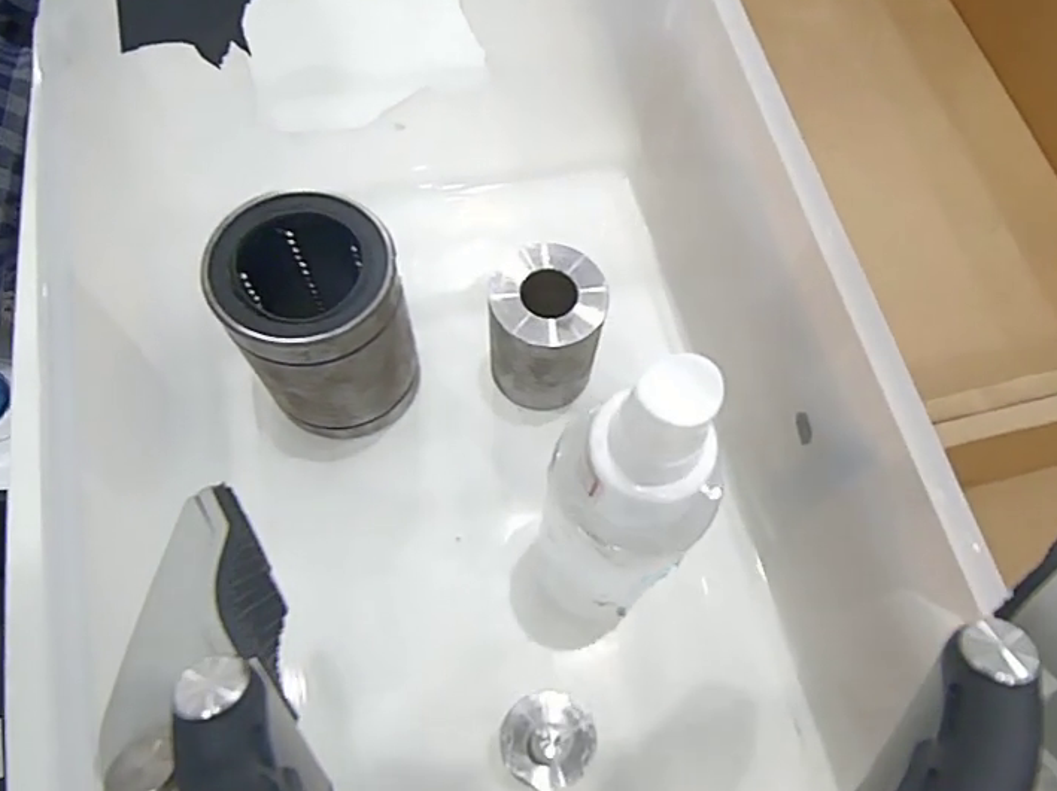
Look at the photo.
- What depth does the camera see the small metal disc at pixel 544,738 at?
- 22.3 centimetres
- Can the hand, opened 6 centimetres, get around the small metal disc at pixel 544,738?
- Yes
